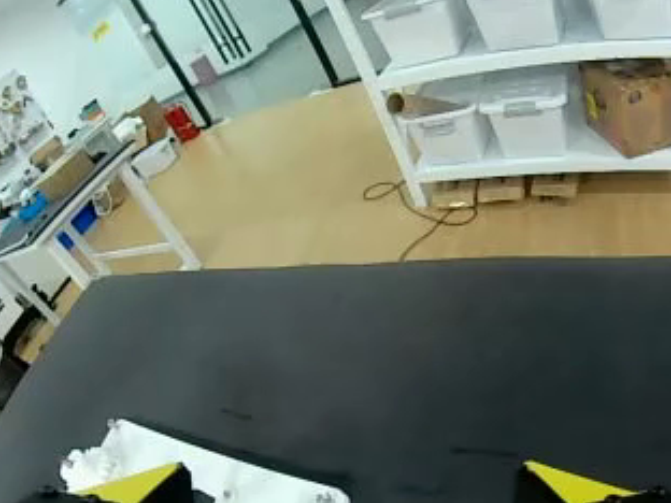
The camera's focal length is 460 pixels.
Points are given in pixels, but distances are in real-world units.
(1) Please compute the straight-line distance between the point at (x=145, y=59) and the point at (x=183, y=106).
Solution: 0.6m.
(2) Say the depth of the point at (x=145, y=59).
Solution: 3.4m.
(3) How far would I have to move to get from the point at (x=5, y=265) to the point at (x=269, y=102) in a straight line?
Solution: 2.4m.
